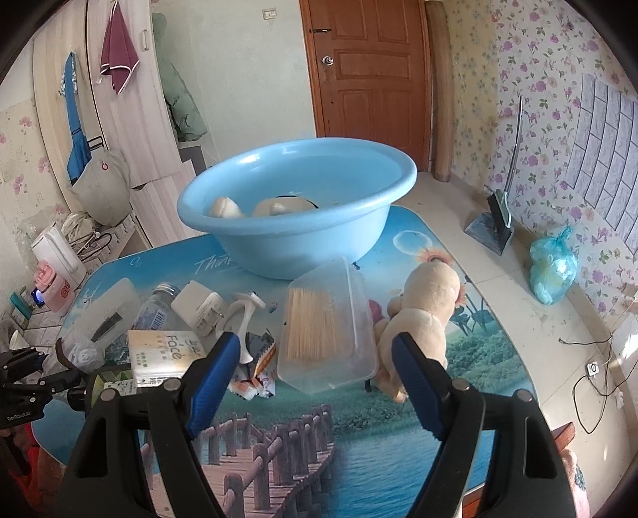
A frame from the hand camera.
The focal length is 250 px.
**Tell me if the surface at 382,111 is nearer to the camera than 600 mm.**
no

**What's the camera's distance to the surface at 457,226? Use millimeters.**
about 1176 mm

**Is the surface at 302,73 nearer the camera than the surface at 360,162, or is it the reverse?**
the surface at 360,162

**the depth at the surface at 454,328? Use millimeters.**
about 180 mm

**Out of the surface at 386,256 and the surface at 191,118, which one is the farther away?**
the surface at 191,118

